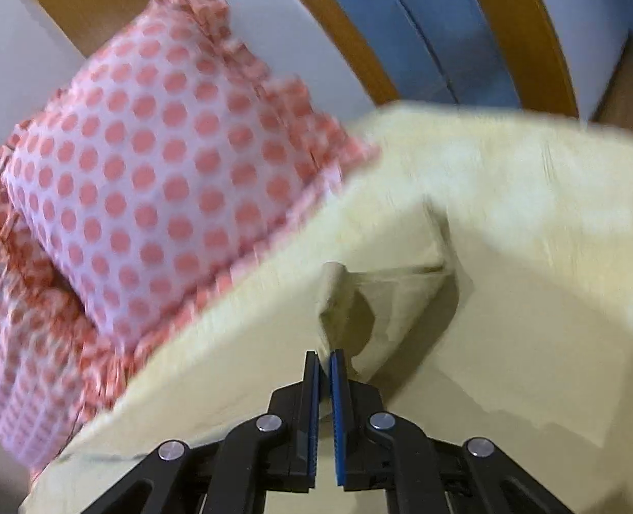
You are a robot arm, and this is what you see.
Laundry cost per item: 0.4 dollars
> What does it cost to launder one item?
It costs 0.4 dollars to launder one item.
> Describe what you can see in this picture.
My black gripper is over a pale yellow cloth with a raised fold near its jaws, and pink polka-dot cushions with ruffles lie to the left.
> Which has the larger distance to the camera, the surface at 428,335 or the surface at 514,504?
surface at 428,335
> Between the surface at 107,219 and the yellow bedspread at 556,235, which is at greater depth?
surface at 107,219
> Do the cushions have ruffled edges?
Yes, they have ruffled edges.
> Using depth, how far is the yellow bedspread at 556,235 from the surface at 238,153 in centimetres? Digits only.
29.8
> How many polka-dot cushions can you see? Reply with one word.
Two
